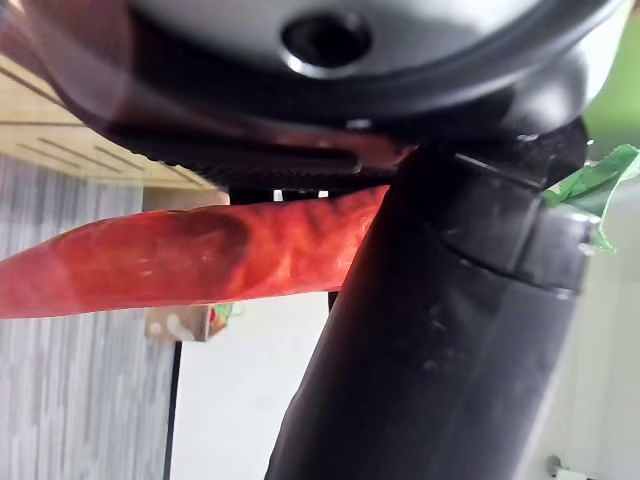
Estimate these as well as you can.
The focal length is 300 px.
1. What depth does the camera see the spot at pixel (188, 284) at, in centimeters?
Approximately 9.0 cm
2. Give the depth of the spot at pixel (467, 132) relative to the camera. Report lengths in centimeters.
Approximately 4.3 cm
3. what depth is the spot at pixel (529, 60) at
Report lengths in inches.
Approximately 1.4 in
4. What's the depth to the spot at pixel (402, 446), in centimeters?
Approximately 4.1 cm
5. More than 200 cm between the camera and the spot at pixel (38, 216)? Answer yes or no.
No
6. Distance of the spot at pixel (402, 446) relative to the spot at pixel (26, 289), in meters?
Approximately 0.105 m
